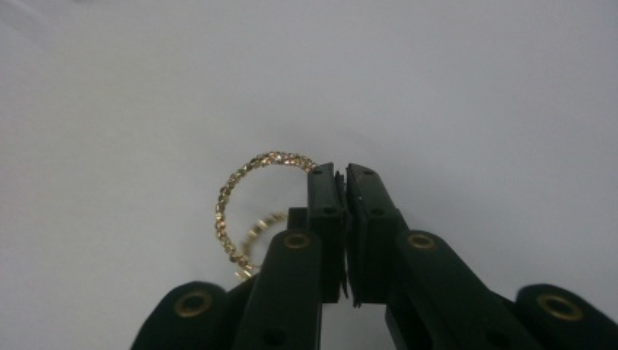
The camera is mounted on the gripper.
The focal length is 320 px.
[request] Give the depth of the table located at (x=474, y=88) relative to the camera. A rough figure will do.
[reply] 18 cm
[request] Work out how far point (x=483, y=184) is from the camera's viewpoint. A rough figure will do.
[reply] 15 cm
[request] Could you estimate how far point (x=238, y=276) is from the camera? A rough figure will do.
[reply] 13 cm
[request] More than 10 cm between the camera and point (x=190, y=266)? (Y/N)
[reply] Y
